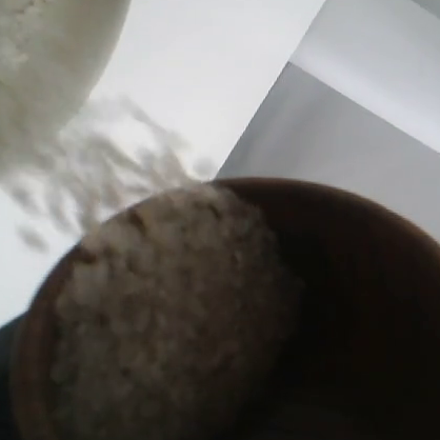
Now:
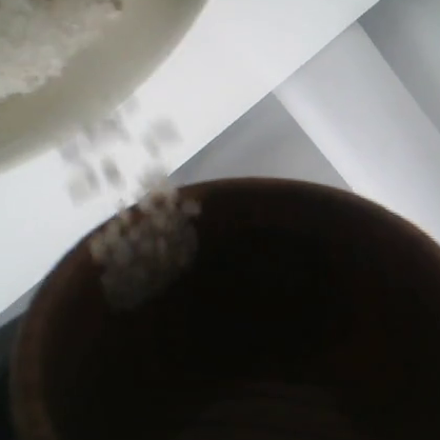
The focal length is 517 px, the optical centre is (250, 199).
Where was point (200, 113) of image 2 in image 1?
[222, 101]
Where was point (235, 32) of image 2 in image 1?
[222, 6]
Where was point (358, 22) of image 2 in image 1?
out of view
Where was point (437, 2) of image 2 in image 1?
out of view
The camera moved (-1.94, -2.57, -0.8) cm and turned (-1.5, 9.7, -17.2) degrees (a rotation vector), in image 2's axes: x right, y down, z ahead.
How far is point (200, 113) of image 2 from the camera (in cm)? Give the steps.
Match in image 1: (222, 101)
Lens distortion: small
Without the rotation = (222, 101) rotated by (1.5, -9.7, 17.2) degrees = (167, 68)
Parallax in y = 68 - 113 = -45 px
Pixels from centre = 68 - 199 = -131 px
Depth = (focal length * move down - pixels from centre * move ahead) / parallax = (517 * (-2.57) - (-131) * (-0.8)) / (-45) = (-1328.69 - 104.8) / (-45) = -1433.49 / (-45) = 31.9 cm
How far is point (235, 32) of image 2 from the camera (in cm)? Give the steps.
Match in image 1: (222, 6)
Lens distortion: small
Without the rotation = (222, 6) rotated by (1.5, -9.7, 17.2) degrees = (196, -25)
Parallax in y = -25 - 32 = -57 px
Pixels from centre = -25 - 199 = -224 px
Depth = (focal length * move down - pixels from centre * move ahead) / parallax = (517 * (-2.57) - (-224) * (-0.8)) / (-57) = (-1328.69 - 179.2) / (-57) = -1507.89 / (-57) = 26.5 cm
